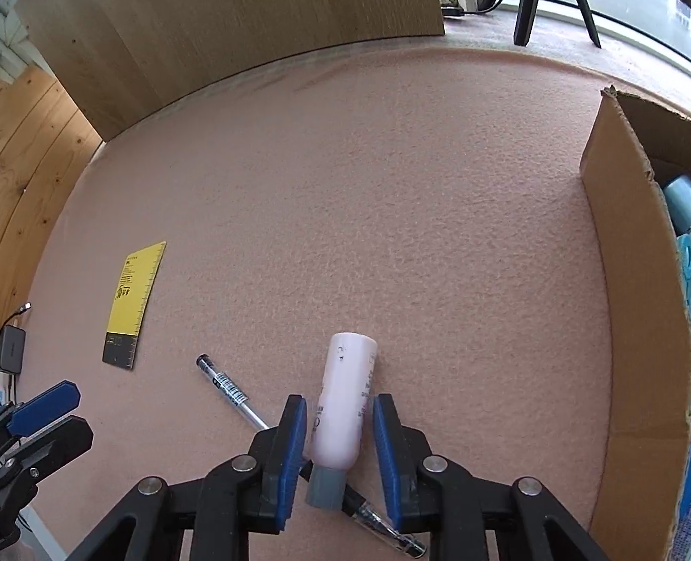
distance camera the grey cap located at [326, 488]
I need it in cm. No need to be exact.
10
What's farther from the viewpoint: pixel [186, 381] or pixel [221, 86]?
pixel [221, 86]
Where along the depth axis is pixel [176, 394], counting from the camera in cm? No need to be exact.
16
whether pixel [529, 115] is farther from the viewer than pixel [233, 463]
yes
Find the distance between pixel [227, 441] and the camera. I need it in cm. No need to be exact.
14
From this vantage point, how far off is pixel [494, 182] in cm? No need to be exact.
16
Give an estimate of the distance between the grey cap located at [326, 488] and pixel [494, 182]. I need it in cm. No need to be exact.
17
